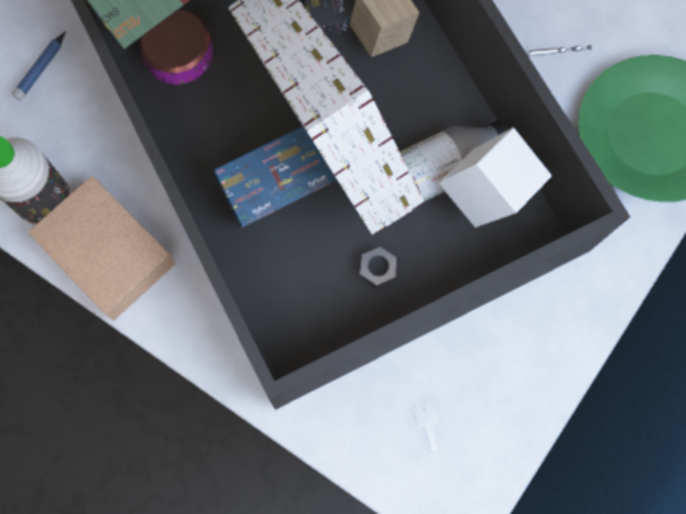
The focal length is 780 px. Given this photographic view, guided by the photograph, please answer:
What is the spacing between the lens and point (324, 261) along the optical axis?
899 mm

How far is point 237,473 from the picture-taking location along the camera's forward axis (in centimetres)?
140.7

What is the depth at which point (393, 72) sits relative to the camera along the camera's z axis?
0.97 meters

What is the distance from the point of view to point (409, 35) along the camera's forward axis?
0.94m

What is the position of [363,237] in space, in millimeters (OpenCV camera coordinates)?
(23, -22, 909)

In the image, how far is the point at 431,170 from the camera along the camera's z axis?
2.850 feet

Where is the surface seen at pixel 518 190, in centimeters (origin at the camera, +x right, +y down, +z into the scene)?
(17.2, -6.5, 79.7)

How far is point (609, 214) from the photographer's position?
80.0cm

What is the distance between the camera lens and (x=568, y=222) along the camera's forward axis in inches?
35.50

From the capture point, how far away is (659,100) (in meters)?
0.97

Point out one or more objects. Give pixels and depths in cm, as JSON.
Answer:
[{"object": "block", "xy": [383, 17], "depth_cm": 89.9}, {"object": "marker", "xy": [38, 67], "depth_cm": 94.7}, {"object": "bottle", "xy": [22, 178], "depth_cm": 79.8}, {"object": "box", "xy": [102, 247], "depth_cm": 85.7}]
